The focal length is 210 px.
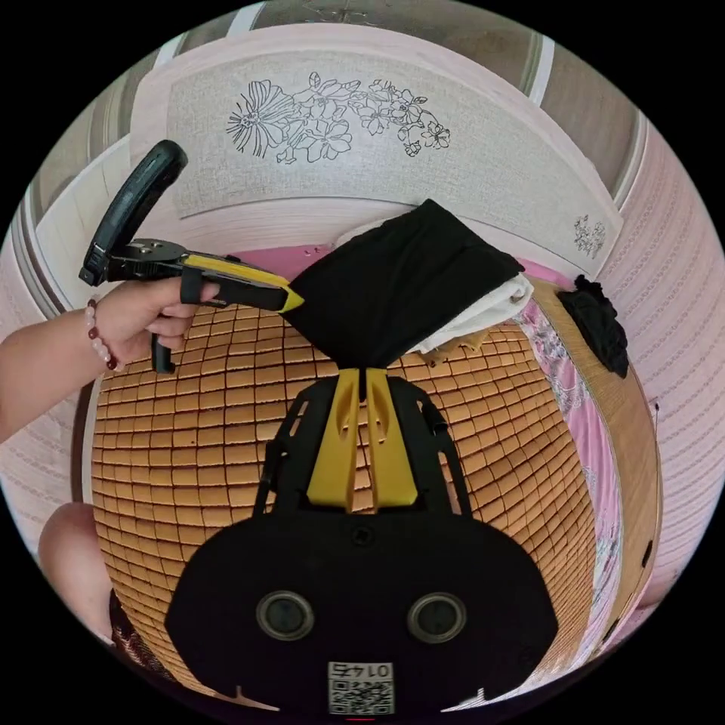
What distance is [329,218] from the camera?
377mm

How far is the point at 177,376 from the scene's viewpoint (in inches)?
9.30

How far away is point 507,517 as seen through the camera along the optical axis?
0.215 meters

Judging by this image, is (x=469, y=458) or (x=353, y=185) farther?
(x=353, y=185)

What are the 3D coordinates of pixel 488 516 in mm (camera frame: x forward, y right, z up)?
(215, 170, -199)

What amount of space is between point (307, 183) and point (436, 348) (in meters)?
0.391

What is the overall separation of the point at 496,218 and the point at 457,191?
15.7 cm

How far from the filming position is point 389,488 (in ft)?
0.200

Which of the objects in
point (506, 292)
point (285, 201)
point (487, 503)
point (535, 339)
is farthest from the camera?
point (535, 339)

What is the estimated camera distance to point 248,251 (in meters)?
0.389

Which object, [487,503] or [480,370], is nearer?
[487,503]

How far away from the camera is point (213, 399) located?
23.3 centimetres

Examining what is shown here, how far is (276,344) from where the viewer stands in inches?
11.30

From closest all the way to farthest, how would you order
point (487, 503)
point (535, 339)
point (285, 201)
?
point (487, 503)
point (285, 201)
point (535, 339)

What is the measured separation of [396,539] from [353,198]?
1.637 feet

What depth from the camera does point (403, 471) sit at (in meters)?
0.066

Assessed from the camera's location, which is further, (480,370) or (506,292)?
(480,370)

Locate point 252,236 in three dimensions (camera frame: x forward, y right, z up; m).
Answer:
(0.365, -0.238, 0.287)

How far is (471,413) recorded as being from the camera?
284 mm

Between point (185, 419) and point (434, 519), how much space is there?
0.992ft

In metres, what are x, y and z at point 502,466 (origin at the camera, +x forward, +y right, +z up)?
(0.251, 0.203, -0.140)

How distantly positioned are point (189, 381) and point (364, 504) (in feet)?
0.921

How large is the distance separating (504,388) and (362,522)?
1.191 ft
